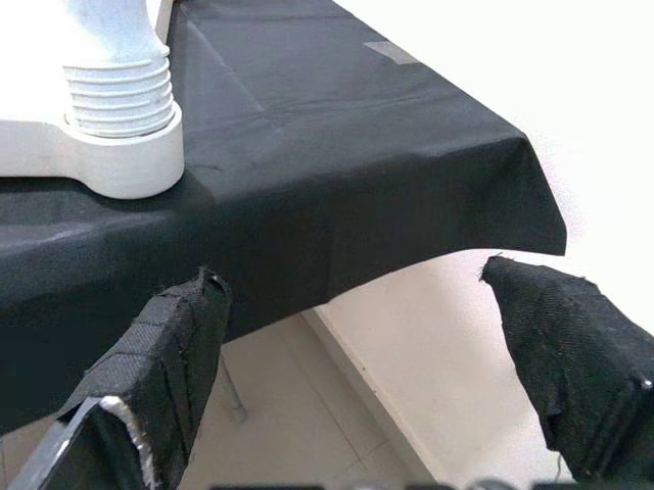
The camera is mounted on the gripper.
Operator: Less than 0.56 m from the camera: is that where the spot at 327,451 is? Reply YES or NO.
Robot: NO.
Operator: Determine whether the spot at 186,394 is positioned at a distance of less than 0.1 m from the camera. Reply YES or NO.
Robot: YES.
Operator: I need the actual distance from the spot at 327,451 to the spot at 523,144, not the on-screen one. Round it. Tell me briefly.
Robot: It's about 0.69 m.
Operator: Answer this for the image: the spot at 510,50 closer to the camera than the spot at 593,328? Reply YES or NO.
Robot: NO.
